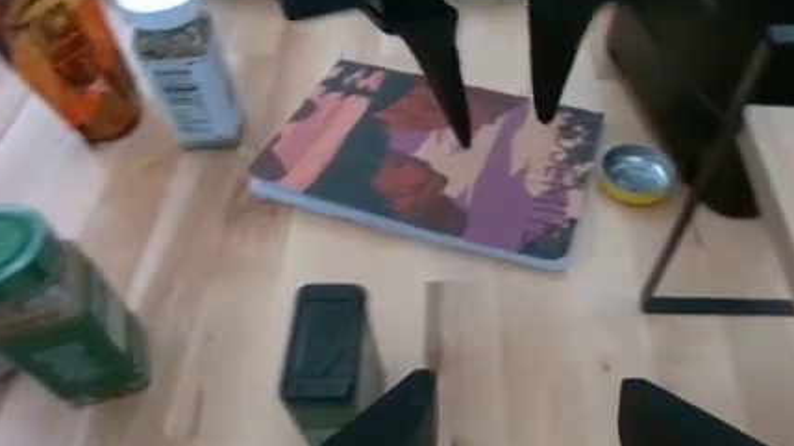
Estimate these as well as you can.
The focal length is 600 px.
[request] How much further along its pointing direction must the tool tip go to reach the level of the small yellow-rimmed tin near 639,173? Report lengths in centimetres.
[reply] 32.9 cm
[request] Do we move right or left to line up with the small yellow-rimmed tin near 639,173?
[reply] right
